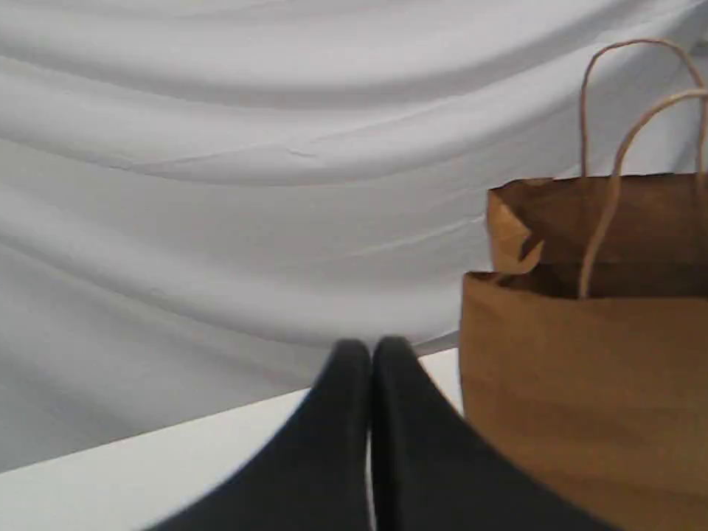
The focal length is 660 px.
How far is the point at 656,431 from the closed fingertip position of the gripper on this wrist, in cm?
24.7

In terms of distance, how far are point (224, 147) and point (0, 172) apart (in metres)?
0.332

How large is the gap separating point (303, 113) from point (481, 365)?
820 mm

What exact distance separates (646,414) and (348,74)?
0.887 meters

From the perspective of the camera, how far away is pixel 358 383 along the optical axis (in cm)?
9.8

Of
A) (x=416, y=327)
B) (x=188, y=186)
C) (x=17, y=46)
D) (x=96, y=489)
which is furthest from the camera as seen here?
(x=416, y=327)

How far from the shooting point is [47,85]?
3.182 feet

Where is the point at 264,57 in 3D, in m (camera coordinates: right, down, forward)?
(-0.143, -0.333, 1.050)

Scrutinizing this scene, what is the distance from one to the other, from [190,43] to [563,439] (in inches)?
34.30

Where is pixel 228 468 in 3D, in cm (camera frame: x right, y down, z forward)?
(-11.9, 19.2, 64.6)

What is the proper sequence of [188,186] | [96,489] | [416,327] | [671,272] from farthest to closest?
[416,327], [188,186], [96,489], [671,272]

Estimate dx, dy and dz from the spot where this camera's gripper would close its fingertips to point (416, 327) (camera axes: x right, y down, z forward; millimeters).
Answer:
(126, 105, 1263)

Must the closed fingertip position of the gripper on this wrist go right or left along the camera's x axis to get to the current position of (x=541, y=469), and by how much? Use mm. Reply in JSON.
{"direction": "right", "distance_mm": 96}

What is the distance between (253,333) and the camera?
4.119ft

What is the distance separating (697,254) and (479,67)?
820mm

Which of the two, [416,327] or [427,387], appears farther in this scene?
[416,327]

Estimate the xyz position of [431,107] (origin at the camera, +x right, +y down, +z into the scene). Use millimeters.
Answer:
(139, -283, 1172)

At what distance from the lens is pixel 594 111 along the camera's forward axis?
131.1cm

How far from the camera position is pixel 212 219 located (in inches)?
44.60

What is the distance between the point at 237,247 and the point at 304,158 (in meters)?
0.198

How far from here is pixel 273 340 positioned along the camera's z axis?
4.188ft

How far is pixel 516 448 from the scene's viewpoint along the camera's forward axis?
1.190 feet

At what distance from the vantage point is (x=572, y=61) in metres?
1.239

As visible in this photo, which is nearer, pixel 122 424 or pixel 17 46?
pixel 17 46

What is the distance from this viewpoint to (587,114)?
1.303m

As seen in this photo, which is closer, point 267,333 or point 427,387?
point 427,387

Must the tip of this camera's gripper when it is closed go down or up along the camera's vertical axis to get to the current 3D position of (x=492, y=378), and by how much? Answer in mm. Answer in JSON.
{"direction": "down", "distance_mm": 37}
